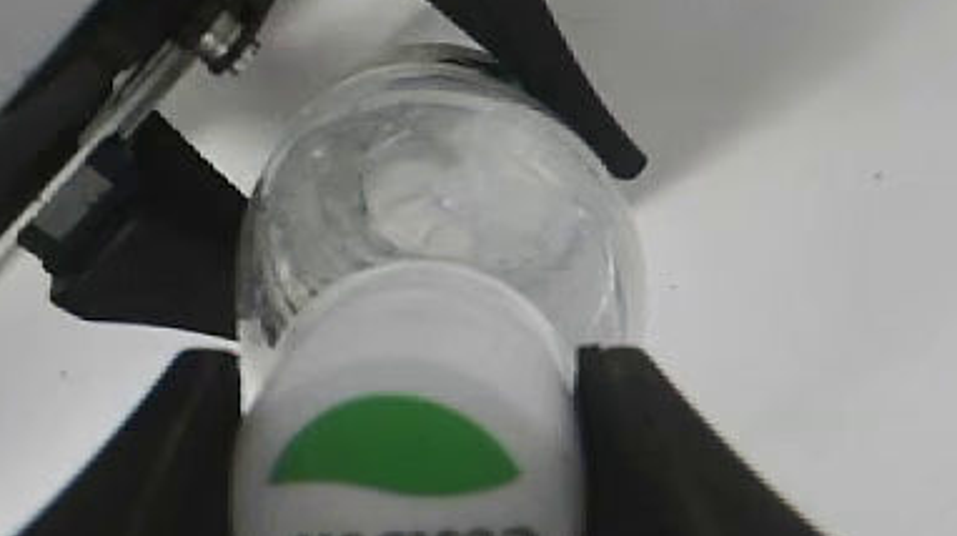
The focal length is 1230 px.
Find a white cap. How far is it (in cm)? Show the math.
Pixel: (409, 474)
Edge pixels: (236, 469), (582, 469)
Size in the image = 582 - 236 = 346 px
Real size: about 3.0 cm
Depth = focal length * real size / size in the image = 1230 * 3.0 / 346 = 10.7 cm
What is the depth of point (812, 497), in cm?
28.8
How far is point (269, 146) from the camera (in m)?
0.282
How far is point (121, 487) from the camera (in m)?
0.091
